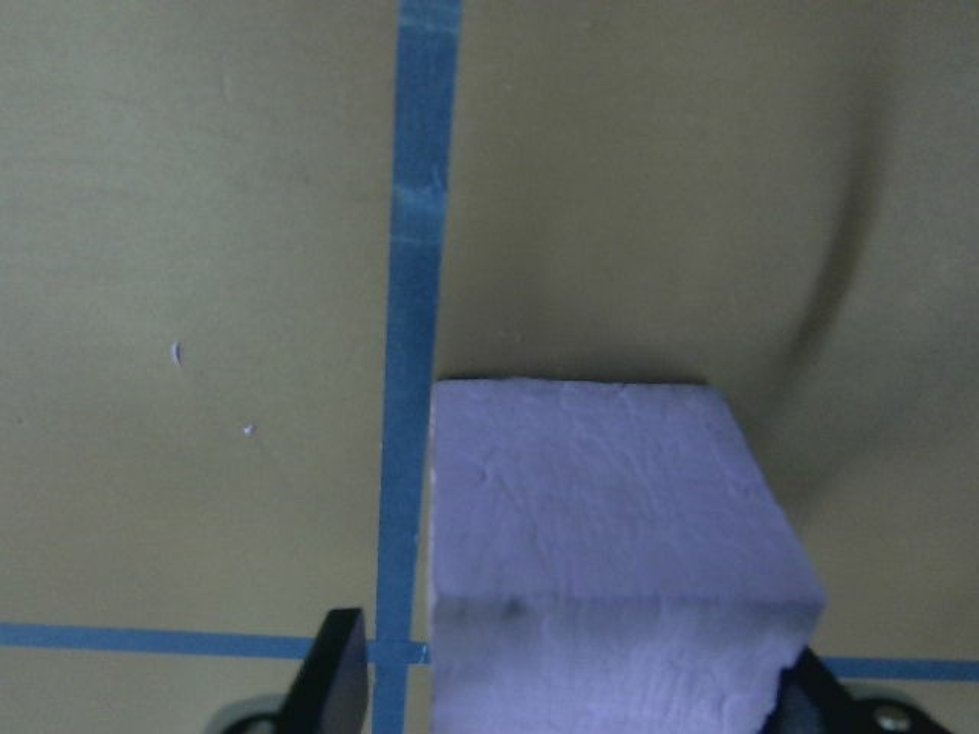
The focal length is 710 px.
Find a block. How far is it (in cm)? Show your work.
Position in the image: (614, 535)
Opposite edges: (432, 556), (806, 556)
Apparent size = 806 - 432 = 374 px
Real size ~ 6.0 cm
Distance from the camera = focal length * real size / apparent size = 710 * 6.0 / 374 = 11.4 cm
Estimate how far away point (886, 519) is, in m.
0.183
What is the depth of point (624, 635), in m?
0.109
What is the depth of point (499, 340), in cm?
15.0
